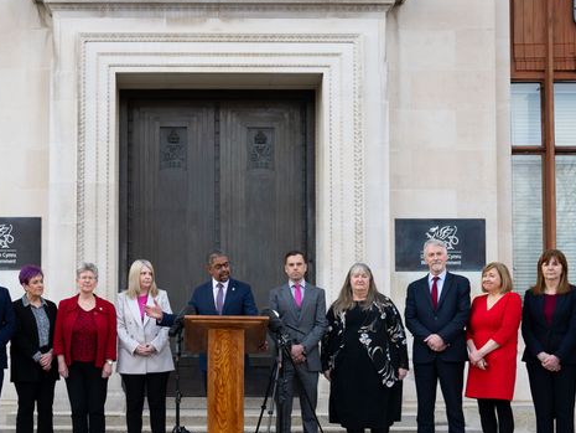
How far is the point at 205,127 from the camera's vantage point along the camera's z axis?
1470cm

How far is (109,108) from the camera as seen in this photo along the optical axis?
13.8 meters

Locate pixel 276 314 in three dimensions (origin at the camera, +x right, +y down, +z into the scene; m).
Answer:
(-0.10, 0.86, 11.49)

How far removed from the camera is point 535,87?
14.9 m

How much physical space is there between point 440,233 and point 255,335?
3.59 m

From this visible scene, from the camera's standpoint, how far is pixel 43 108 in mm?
13959

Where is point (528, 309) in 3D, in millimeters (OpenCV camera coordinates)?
(2108, 816, 11588)

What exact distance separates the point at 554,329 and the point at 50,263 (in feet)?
17.3

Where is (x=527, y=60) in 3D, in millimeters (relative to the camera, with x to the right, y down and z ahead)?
(2666, -1741, 14762)

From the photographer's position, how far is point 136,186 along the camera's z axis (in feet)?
47.7

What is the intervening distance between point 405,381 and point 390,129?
2.69 metres

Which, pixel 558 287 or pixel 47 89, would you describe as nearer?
pixel 558 287

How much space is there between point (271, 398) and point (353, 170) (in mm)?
2624

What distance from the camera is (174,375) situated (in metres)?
14.8

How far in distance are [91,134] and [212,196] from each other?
5.33 feet

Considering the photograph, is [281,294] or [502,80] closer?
[281,294]

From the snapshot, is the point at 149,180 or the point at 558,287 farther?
the point at 149,180

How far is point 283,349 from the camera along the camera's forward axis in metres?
11.3

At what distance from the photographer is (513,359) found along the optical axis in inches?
450

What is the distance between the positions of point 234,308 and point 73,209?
89.9 inches

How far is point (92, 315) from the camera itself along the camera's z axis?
1167cm
